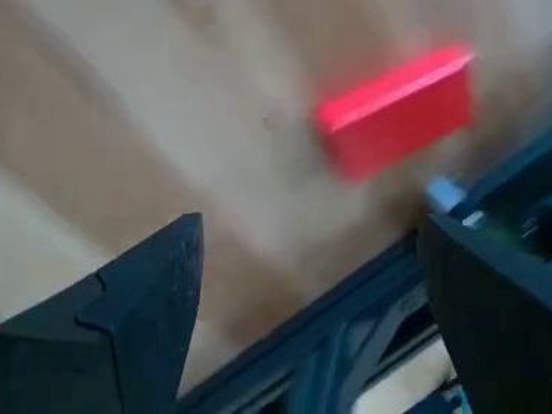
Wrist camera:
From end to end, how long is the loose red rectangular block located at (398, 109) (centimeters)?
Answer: 6.4 cm
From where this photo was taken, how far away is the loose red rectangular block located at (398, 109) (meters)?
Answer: 0.181 m
